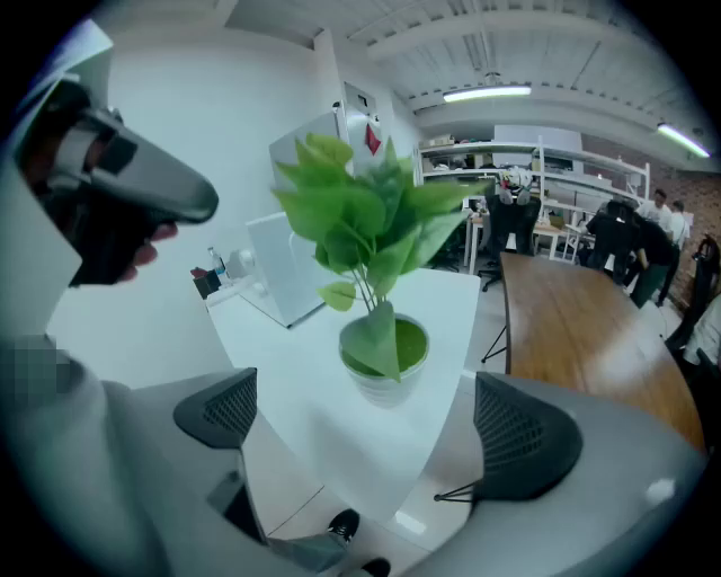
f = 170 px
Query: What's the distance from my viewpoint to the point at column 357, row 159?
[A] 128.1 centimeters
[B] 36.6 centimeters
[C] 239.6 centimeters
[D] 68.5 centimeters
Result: [D]
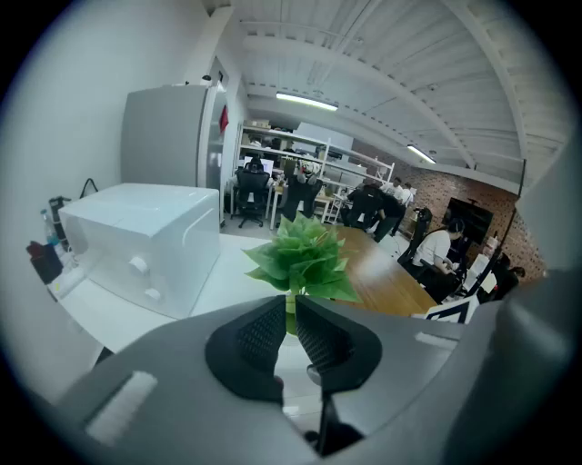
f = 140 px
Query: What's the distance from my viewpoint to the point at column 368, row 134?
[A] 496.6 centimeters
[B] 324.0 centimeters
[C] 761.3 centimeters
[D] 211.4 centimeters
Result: [B]
